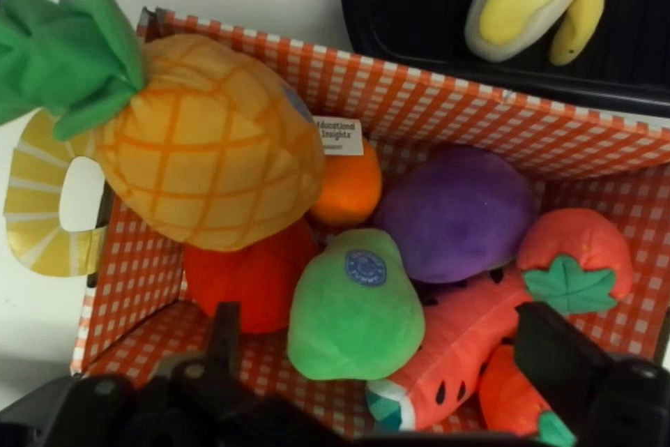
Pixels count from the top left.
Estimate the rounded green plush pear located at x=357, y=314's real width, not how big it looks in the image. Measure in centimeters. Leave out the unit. 5.8
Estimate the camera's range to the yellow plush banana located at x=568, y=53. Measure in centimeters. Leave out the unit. 29.4
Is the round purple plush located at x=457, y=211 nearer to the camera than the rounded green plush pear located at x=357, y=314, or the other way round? rounded green plush pear
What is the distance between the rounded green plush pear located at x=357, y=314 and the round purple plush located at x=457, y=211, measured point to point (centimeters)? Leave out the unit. 8.2
